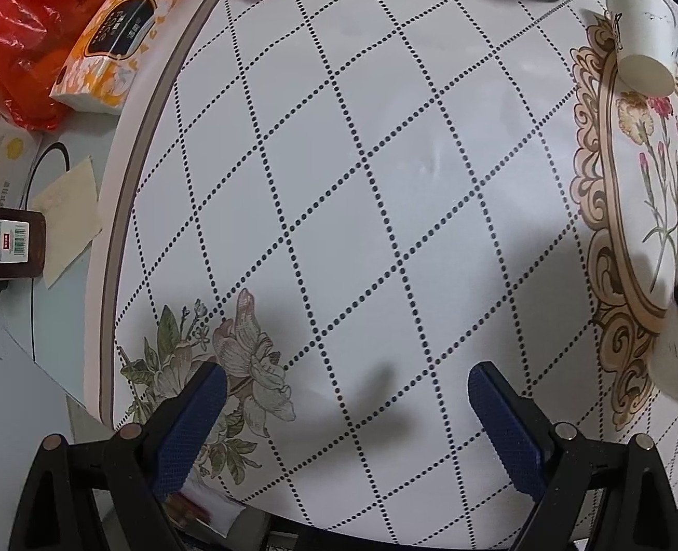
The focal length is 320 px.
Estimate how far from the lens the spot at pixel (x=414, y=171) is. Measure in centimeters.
Somewhere near 17.4 centimeters.
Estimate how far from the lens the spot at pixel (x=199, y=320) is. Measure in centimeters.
Somewhere near 19.8 centimeters.
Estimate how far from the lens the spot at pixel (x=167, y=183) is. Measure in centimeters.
Somewhere near 20.0 centimeters.
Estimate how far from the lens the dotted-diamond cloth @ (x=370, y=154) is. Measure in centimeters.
Somewhere near 17.8 centimeters.
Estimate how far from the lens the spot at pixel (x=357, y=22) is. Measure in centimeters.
Somewhere near 17.5 centimeters.
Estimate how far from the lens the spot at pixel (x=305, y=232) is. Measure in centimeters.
Somewhere near 18.5 centimeters.
